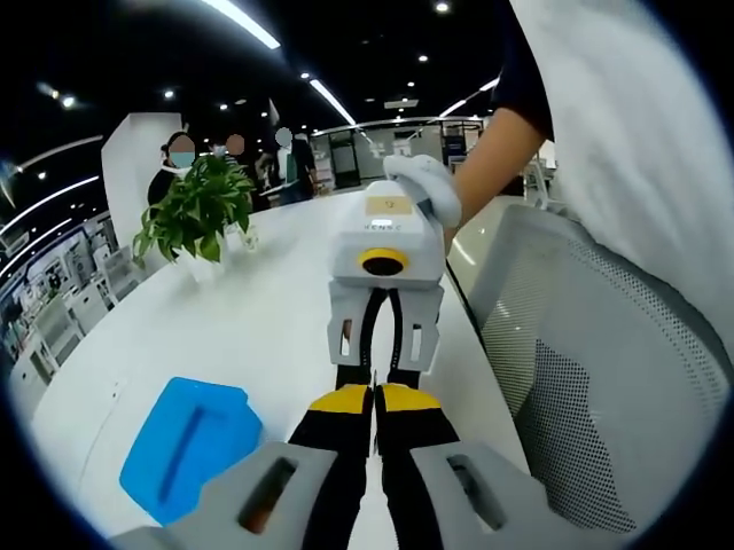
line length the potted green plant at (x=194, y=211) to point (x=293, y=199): 58.9 inches
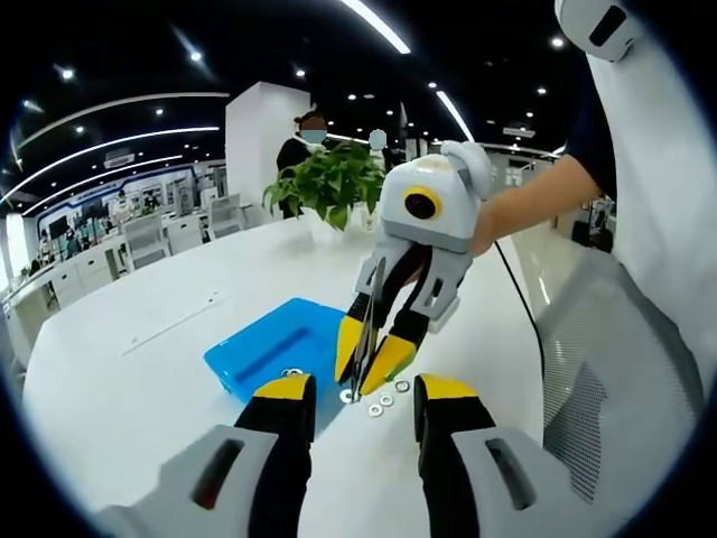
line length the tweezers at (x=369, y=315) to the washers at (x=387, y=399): 4.8 inches
